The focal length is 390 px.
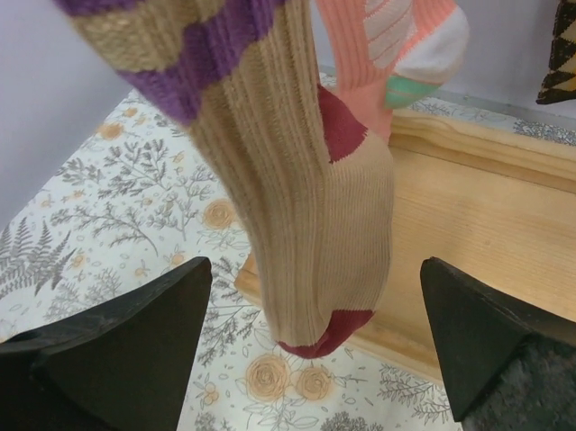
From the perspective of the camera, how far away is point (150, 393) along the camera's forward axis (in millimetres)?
101

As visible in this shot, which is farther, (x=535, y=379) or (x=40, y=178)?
(x=40, y=178)

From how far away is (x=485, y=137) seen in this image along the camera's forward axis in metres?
0.368

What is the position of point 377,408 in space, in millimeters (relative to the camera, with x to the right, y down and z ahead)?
(72, 157, 307)

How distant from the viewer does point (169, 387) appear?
11.2 centimetres

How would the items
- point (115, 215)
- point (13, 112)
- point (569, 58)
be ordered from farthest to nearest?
point (13, 112)
point (115, 215)
point (569, 58)

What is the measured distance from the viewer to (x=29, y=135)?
21.00 inches

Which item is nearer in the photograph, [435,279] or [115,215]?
[435,279]

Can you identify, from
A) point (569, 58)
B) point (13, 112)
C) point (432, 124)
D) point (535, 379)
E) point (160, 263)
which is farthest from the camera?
point (13, 112)

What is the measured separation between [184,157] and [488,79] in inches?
14.78

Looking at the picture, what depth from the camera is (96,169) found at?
20.13 inches

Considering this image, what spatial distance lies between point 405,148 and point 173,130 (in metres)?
0.298

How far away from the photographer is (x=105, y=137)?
21.24 inches

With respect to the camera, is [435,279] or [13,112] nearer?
[435,279]

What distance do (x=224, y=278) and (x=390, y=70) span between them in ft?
0.839

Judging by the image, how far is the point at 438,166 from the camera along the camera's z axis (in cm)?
40.6

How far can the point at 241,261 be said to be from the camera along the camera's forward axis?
0.401m

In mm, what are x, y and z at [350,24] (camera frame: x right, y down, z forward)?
(30, -93, 188)

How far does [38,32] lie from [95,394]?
56.6 cm

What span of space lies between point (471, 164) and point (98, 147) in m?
0.463

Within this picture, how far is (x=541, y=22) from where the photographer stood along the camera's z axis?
14.25 inches

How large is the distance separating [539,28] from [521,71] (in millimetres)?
52

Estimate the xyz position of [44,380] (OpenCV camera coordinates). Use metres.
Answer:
(-0.038, 0.026, 0.063)
